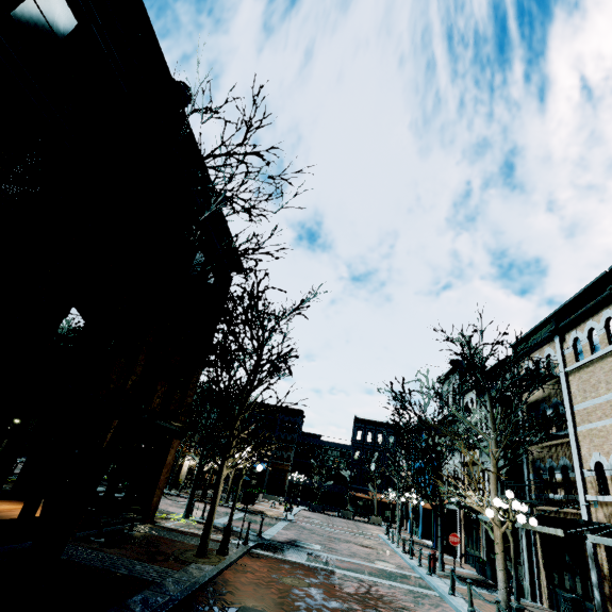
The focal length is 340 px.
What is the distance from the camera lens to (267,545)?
1592cm

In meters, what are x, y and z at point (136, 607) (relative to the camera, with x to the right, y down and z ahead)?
(-3.36, 5.99, 6.73)

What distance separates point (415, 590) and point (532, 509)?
7146 millimetres

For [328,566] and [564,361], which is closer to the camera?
[328,566]

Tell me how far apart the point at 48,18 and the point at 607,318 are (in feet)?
64.5

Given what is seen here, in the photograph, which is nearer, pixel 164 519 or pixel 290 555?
pixel 290 555

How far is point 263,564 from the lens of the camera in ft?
40.7

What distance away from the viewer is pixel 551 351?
1616 cm

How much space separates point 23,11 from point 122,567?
13.3 m

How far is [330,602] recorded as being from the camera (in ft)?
31.8

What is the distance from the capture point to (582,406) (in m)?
13.6

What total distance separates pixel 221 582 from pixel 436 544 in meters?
25.0

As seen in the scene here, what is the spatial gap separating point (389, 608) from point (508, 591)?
3786 mm

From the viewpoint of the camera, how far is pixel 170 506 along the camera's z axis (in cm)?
2238

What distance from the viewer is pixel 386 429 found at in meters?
53.0

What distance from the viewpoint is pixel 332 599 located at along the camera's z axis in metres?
10.0

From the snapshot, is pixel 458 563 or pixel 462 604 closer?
pixel 462 604

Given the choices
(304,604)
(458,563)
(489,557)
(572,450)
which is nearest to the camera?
(304,604)

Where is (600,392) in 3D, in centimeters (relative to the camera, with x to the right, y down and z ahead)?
(1117, 327, 1272)

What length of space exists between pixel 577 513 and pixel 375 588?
8.37 m

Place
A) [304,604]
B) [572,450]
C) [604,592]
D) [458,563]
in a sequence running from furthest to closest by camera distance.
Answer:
[458,563] > [572,450] > [604,592] > [304,604]

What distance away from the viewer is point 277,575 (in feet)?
37.5

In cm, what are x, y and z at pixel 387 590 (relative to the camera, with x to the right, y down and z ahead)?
(302, 1044, 1231)
